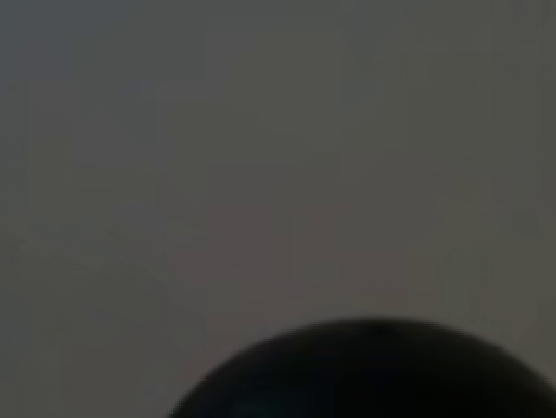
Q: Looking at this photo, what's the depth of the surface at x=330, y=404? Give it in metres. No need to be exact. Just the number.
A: 0.09
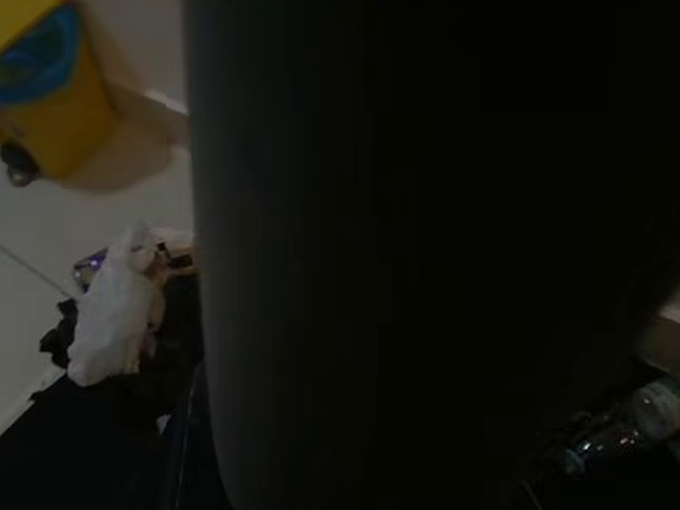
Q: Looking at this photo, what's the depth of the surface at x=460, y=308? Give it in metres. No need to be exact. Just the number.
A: 0.05
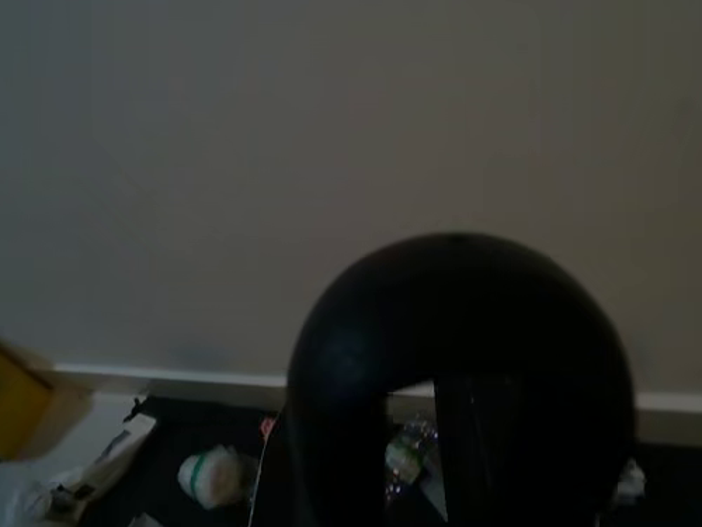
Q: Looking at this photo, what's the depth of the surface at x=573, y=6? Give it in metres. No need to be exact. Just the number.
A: 0.28
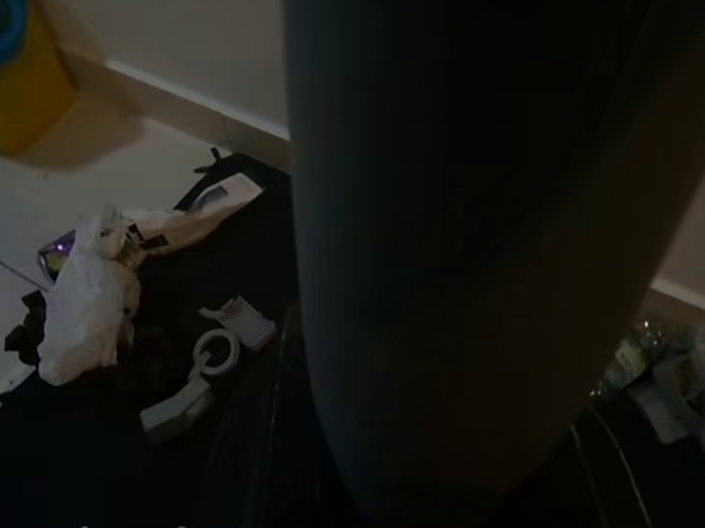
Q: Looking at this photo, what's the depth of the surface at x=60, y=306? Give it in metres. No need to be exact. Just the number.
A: 0.59
